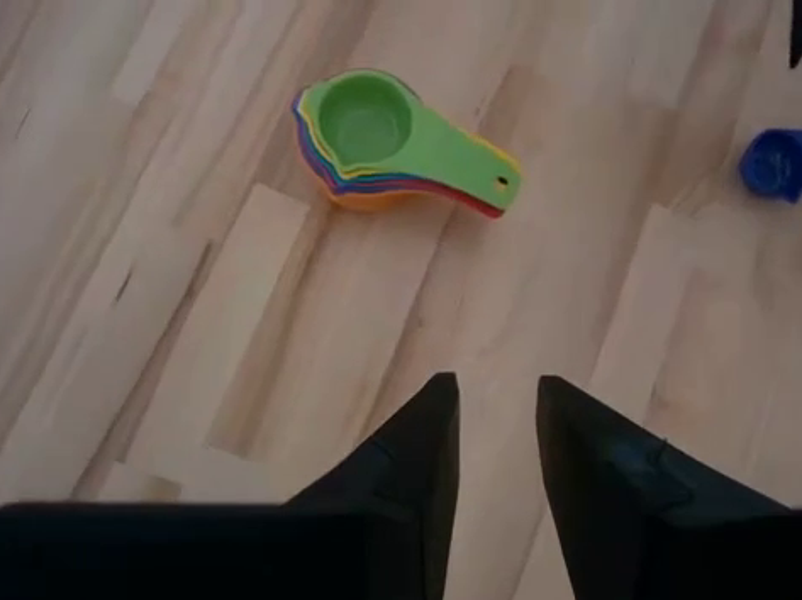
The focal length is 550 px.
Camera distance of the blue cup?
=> 42.1 centimeters
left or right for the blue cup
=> Right
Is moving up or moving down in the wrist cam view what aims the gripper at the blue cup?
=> Up
